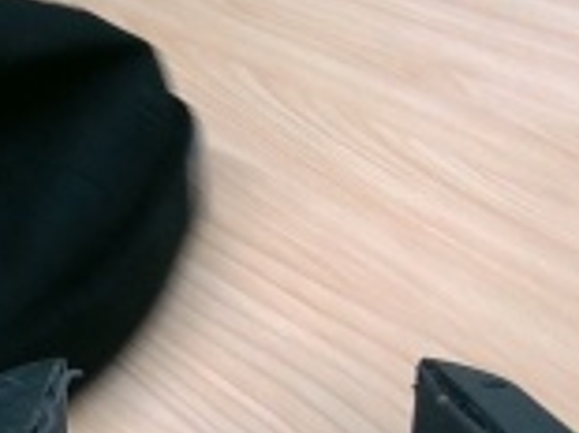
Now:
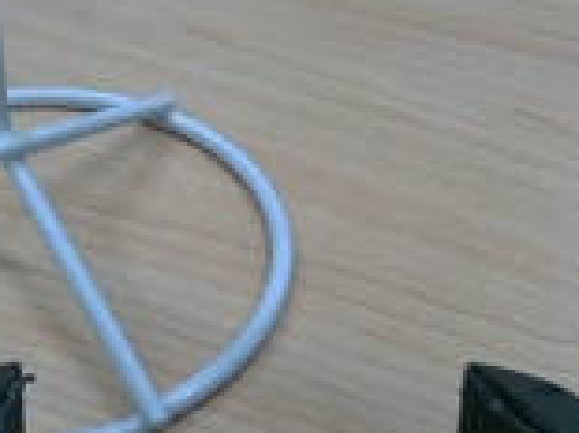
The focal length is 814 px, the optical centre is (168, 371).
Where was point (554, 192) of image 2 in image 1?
out of view
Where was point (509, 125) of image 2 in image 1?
out of view
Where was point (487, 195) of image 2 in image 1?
out of view
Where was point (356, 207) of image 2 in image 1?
out of view
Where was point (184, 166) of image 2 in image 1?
out of view
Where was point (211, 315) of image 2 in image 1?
out of view
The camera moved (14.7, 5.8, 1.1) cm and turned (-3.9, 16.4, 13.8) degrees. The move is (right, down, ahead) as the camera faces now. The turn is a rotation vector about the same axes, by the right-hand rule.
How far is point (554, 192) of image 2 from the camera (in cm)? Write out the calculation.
In image 1: out of view, so can't triangulate
Depth ≈ 22.4 cm
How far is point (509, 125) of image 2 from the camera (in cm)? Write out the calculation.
In image 1: out of view, so can't triangulate
Depth ≈ 24.5 cm
